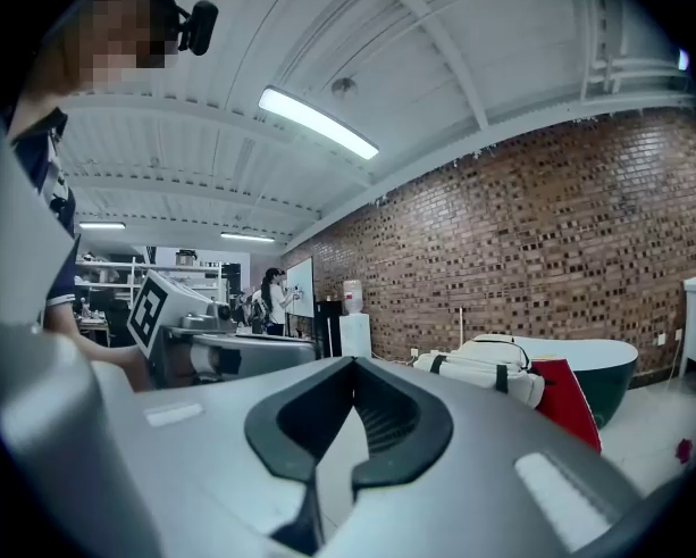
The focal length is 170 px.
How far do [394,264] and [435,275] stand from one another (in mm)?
549

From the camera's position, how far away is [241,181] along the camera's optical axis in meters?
2.233

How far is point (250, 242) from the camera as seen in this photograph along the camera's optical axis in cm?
439.1

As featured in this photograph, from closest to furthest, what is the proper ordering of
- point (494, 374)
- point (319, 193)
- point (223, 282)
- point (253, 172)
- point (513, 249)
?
point (494, 374) → point (513, 249) → point (253, 172) → point (319, 193) → point (223, 282)

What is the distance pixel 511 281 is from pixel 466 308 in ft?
1.602

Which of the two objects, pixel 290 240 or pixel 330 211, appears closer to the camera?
pixel 330 211

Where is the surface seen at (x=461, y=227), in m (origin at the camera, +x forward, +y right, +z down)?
(1.475, 1.132, -0.508)

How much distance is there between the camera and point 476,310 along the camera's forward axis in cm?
136.1

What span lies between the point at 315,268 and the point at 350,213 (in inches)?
55.38

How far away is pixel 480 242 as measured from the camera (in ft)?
4.388

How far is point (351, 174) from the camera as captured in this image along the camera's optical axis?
217.5 cm

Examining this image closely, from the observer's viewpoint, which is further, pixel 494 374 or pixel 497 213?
pixel 497 213

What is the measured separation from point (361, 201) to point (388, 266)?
1.180 m

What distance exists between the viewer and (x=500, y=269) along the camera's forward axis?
3.961ft

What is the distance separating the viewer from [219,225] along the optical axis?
3.560 metres

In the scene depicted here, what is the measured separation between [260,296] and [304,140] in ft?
6.816

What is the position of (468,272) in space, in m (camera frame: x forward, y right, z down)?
(1.431, 1.150, -0.060)

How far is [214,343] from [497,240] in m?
1.870

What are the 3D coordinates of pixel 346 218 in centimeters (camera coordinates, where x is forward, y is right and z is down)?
(282.5, -2.3, -102.8)

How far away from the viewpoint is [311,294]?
2395 millimetres

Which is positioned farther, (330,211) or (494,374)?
(330,211)

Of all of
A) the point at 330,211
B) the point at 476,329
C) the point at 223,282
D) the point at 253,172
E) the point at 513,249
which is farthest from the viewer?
the point at 223,282

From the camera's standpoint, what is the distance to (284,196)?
284.2cm
